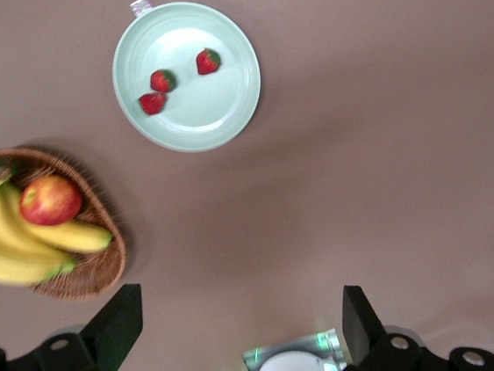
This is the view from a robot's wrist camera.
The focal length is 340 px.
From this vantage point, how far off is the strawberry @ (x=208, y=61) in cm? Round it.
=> 44 cm
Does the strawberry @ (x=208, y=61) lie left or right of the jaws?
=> left
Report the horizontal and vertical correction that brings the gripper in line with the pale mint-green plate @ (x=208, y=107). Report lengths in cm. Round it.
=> 7 cm to the left and 11 cm up
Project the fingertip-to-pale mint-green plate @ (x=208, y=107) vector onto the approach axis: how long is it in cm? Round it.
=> 34 cm
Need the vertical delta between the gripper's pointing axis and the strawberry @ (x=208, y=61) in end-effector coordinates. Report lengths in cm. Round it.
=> 17 cm up
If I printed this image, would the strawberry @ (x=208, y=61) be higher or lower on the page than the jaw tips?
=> higher
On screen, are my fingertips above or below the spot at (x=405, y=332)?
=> above
